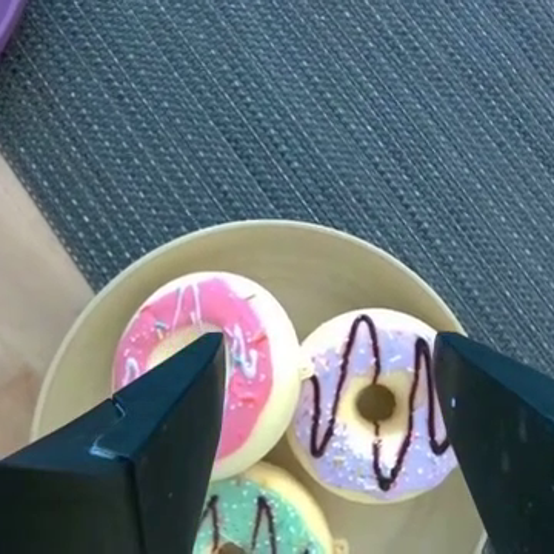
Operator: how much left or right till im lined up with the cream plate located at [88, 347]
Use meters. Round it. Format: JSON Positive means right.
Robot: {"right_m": -0.10}
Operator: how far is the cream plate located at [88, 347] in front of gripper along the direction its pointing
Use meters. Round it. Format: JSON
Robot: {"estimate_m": 0.10}
